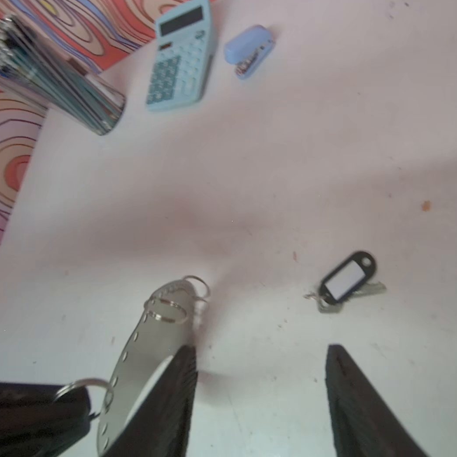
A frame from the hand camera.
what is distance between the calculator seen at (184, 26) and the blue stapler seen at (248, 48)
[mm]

151

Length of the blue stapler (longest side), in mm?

62

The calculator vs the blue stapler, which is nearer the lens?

blue stapler

